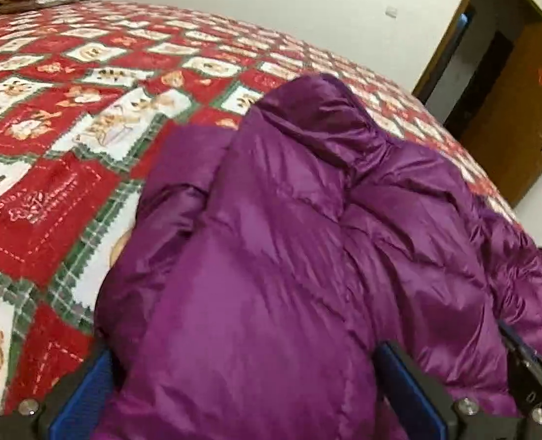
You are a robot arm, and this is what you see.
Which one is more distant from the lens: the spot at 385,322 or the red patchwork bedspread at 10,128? the red patchwork bedspread at 10,128
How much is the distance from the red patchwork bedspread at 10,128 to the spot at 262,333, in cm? roughly 24.6cm
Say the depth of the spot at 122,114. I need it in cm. roughly 22.1cm
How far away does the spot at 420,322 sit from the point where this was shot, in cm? roughly 11.0cm
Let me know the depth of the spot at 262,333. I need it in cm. roughly 8.9cm
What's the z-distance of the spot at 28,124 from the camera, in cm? roughly 17.8cm
